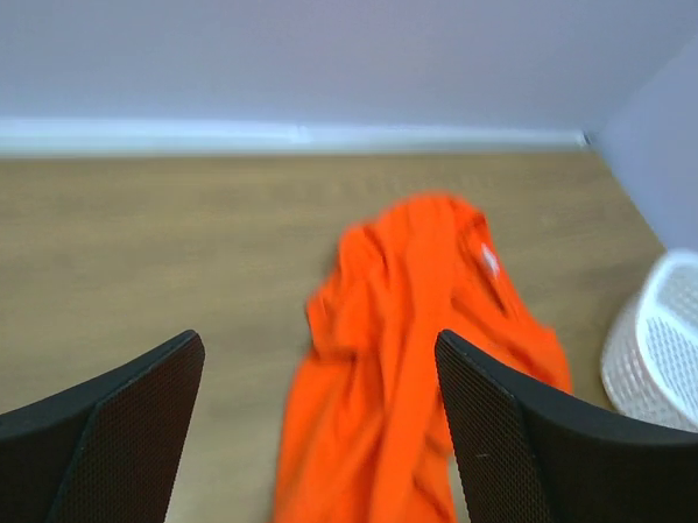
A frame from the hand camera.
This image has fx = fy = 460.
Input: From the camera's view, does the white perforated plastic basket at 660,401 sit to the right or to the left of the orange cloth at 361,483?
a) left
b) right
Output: b
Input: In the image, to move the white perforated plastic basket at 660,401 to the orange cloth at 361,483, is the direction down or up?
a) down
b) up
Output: a
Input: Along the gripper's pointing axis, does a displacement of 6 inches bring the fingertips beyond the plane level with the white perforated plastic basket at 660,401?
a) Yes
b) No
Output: a
